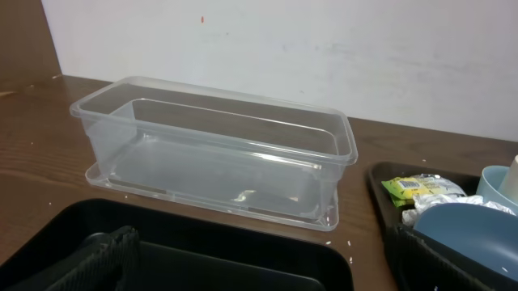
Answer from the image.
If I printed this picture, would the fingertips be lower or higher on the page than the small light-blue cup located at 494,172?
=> In the picture, the fingertips appear lower than the small light-blue cup located at 494,172.
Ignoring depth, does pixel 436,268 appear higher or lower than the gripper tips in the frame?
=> Pixel 436,268 is lower in the frame.
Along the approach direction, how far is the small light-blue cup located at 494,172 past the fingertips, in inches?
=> Around 9.8 in to go.
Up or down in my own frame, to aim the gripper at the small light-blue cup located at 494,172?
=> You'd move down.
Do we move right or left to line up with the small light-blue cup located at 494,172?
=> right
